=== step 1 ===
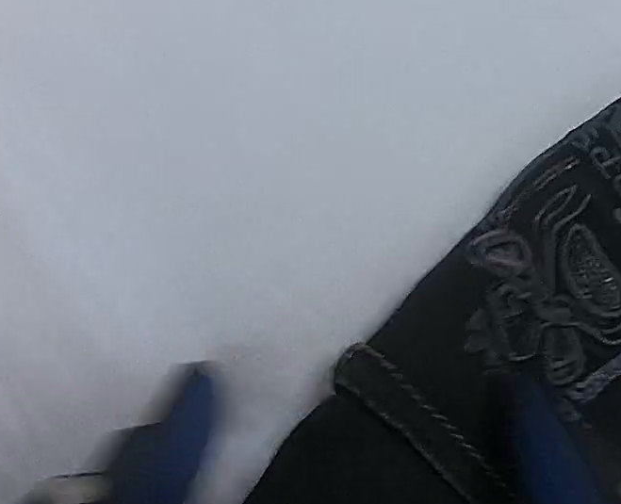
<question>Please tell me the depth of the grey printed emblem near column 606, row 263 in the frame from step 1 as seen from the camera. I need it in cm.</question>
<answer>around 14.4cm</answer>
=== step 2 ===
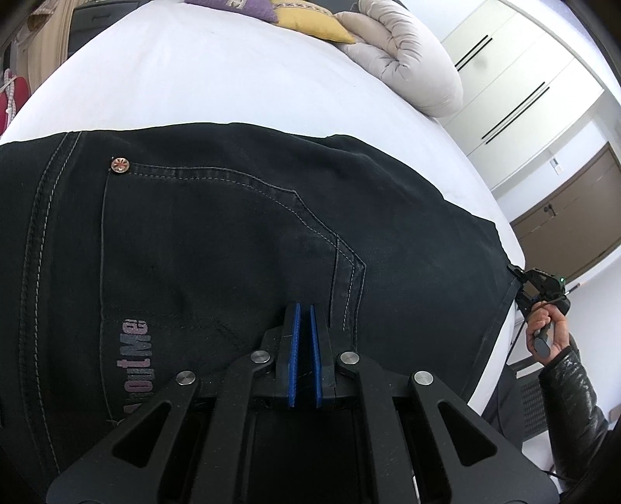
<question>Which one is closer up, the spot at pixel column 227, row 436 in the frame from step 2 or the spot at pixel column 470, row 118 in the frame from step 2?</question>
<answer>the spot at pixel column 227, row 436 in the frame from step 2</answer>
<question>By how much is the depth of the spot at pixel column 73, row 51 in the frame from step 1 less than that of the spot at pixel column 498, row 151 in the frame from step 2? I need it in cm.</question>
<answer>151.0cm</answer>
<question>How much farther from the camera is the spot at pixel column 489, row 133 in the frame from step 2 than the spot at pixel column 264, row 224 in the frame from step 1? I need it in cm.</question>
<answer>150.6cm</answer>
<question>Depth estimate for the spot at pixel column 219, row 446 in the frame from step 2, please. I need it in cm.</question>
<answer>around 4.2cm</answer>
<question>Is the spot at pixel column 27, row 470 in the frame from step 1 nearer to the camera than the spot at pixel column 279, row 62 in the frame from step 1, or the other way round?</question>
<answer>the spot at pixel column 27, row 470 in the frame from step 1</answer>
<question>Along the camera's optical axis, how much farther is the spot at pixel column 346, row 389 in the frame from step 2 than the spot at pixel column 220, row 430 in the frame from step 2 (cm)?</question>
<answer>around 2.4cm</answer>
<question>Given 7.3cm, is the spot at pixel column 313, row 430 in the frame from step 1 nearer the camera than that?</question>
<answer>no</answer>
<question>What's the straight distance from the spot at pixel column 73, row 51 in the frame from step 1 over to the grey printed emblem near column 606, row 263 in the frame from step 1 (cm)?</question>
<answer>around 16.3cm</answer>
